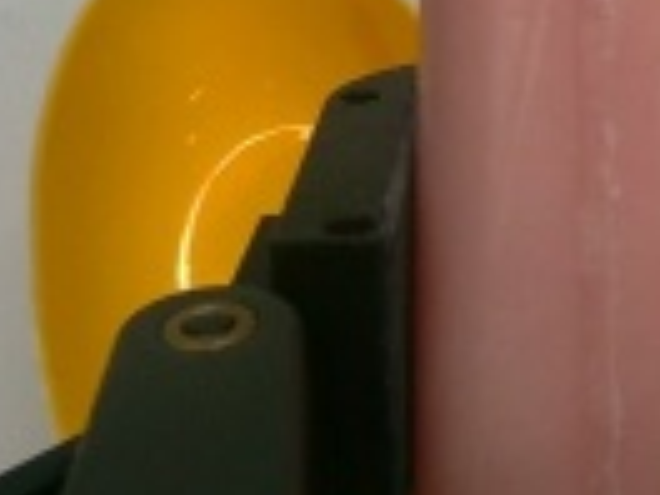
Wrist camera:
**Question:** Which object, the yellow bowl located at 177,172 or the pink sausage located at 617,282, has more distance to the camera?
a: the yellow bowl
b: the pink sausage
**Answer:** a

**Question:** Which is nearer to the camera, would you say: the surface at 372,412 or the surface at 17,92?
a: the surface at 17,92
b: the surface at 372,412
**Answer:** b

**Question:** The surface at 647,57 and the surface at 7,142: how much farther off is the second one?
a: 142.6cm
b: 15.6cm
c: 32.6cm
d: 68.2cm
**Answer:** b

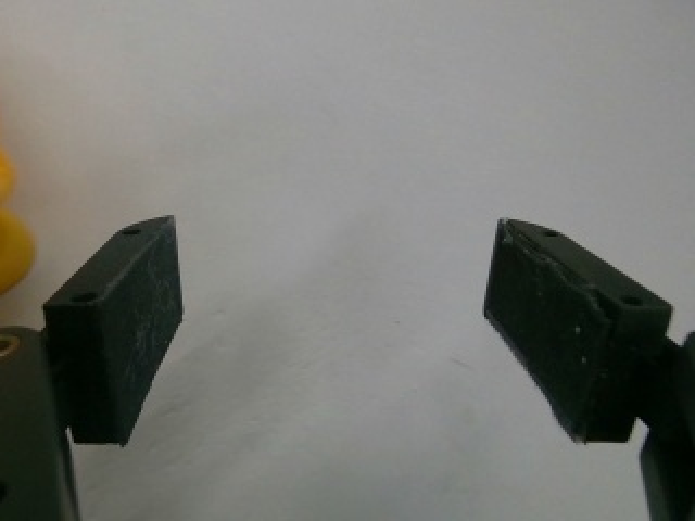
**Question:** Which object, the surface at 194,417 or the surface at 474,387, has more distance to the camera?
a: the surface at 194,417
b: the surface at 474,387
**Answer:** b

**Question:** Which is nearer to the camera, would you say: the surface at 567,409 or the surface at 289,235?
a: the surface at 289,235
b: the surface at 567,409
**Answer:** b

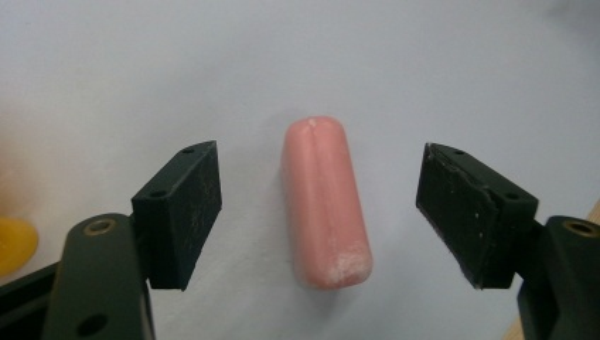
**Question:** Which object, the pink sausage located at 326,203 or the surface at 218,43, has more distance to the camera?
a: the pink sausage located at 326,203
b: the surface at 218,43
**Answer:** b

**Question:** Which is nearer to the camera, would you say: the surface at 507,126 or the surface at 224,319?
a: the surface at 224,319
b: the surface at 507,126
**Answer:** a

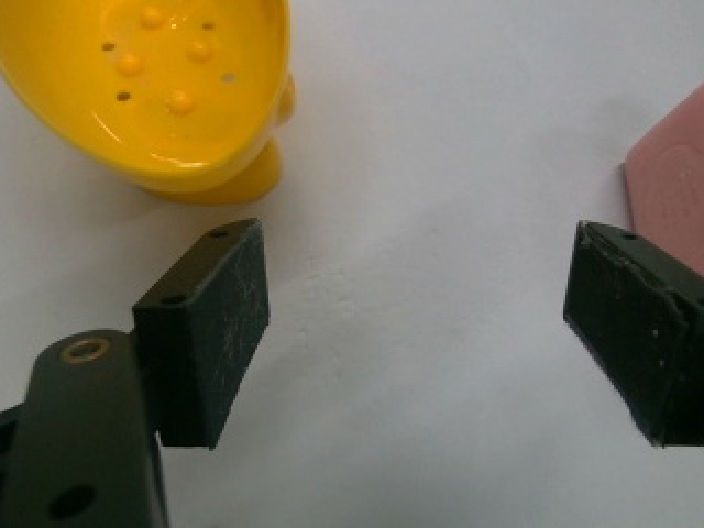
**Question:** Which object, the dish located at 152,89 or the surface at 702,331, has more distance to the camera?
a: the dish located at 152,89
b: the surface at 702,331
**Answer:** a

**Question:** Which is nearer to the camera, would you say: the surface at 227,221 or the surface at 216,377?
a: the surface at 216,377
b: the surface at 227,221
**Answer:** a

